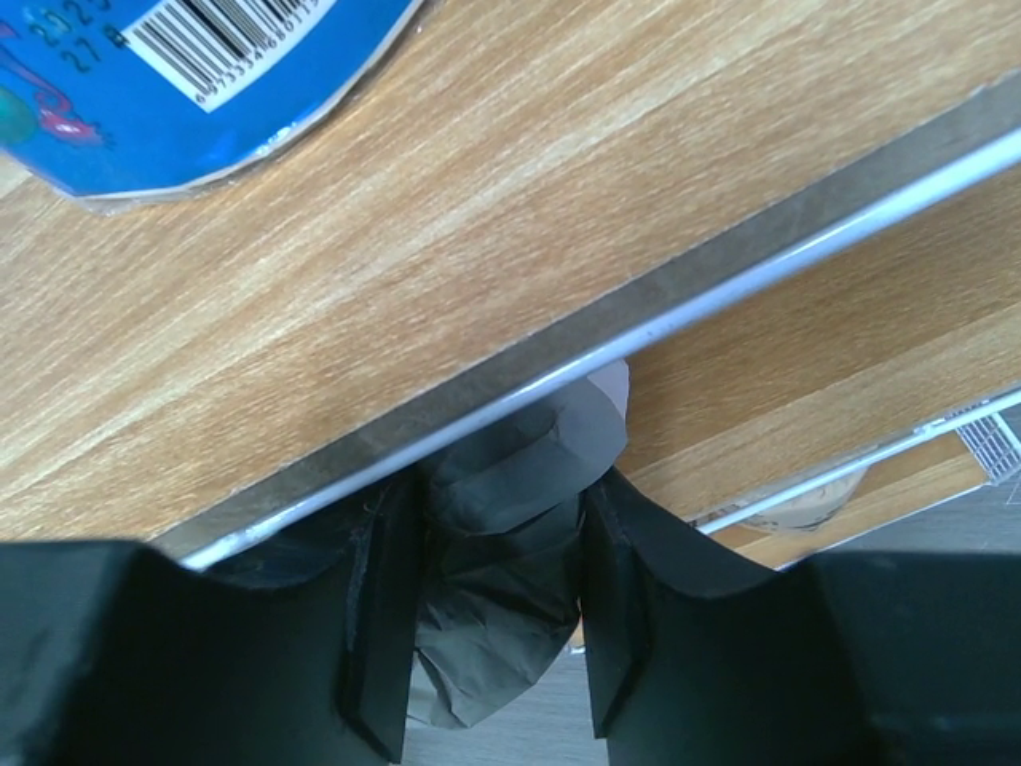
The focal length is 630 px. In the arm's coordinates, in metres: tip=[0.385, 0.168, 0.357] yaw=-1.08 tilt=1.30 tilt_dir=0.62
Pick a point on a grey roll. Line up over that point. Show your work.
Grey roll: pixel (511, 535)
Where the gripper would land: (501, 457)
Offset right in the picture ≈ 0.012 m
Offset up in the picture ≈ -0.022 m
Picture right, in the arm's axes = (cos(yaw), sin(yaw)) = (cos(-1.08), sin(-1.08)) = (0.471, -0.882)
Picture up, in the arm's axes = (-sin(yaw), cos(yaw)) = (0.882, 0.471)
Move = offset right × picture right + offset up × picture up = 0.012 × (0.471, -0.882) + (-0.022) × (0.882, 0.471) = (-0.014, -0.021) m
Target = tip + move = (0.385, 0.168) + (-0.014, -0.021) = (0.371, 0.147) m
Distance to move = √((-0.014)² + (-0.021)²) = 0.025 m
Lined up before the move (within 0.02 m)? 0.025 ≥ 0.02, so no
